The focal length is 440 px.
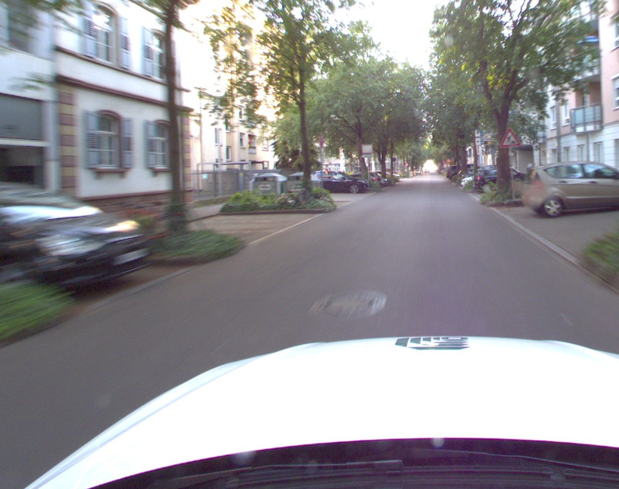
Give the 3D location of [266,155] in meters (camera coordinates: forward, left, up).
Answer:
(54.08, 4.62, 10.41)

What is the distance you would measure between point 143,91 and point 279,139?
1003 inches

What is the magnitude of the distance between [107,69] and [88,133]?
2.46m

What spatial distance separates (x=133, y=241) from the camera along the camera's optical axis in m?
7.60

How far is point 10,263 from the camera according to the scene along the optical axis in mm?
6951

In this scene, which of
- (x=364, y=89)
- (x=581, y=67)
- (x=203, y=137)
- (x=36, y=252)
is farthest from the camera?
(x=203, y=137)

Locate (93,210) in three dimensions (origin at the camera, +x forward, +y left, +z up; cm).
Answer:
(828, 330, 63)

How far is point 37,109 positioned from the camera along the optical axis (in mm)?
14418

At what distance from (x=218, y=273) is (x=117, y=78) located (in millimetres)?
12118

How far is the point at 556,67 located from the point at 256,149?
130 feet

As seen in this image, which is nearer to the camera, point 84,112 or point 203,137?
point 84,112

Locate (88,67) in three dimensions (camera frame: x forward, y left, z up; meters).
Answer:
(15.88, 6.85, 5.76)

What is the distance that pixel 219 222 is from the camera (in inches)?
680

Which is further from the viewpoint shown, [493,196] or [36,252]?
[493,196]

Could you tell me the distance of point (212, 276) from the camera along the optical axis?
798 cm

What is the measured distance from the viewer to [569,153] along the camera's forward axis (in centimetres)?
2580

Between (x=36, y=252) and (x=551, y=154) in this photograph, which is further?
(x=551, y=154)

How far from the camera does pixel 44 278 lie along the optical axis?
6906mm

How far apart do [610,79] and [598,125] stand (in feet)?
7.60

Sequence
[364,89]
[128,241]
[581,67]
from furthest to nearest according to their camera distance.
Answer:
[364,89] > [581,67] > [128,241]

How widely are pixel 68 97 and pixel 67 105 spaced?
0.28 metres

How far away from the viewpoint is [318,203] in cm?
1883

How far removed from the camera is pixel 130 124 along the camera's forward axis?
1791 cm
